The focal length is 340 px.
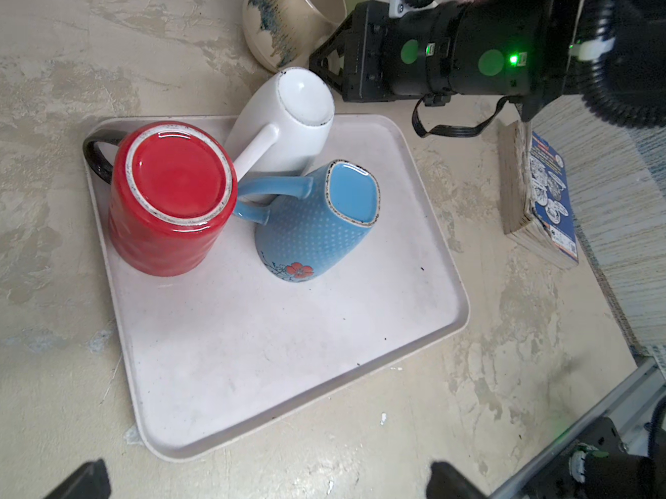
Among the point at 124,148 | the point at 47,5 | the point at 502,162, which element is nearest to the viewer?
the point at 124,148

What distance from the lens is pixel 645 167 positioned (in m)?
0.660

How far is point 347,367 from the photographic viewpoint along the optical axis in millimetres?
328

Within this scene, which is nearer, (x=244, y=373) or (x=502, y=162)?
(x=244, y=373)

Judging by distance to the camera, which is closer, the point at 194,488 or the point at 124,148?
the point at 124,148

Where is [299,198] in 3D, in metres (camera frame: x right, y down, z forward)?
(-0.029, -0.038, 0.264)

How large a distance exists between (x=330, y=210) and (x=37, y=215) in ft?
0.713

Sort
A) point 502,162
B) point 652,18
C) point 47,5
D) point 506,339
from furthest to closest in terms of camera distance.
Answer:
point 502,162 > point 506,339 > point 47,5 > point 652,18

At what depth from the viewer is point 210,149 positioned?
0.215m

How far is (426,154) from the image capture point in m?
0.479

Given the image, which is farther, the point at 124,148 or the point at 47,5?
the point at 47,5

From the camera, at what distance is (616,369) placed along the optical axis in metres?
0.599

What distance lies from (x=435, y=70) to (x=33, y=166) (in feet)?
1.031

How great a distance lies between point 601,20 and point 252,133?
217 millimetres

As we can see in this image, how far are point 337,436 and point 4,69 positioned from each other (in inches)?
15.67

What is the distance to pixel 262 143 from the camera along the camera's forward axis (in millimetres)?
253

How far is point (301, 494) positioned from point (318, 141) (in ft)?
0.892

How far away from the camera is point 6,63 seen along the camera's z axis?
22.9 centimetres

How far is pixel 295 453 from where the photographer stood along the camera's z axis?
0.282 m

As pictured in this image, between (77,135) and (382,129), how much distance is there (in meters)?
0.333

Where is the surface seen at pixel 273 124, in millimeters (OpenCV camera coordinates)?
(-47, -89, 254)

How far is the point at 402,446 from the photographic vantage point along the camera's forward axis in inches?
13.45

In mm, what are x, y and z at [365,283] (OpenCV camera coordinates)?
(30, 33, 365)
